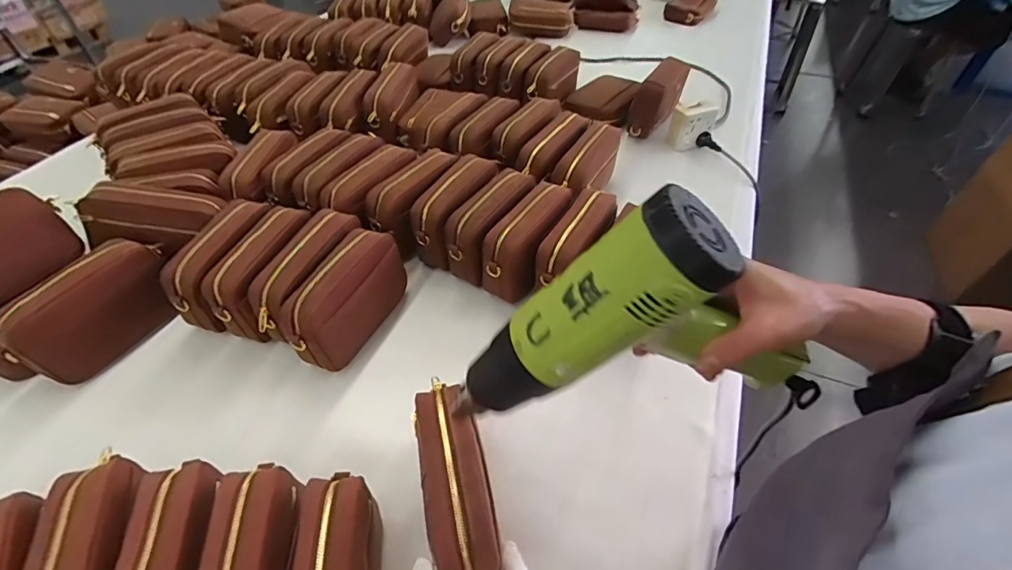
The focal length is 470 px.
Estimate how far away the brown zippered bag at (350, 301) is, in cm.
66.6
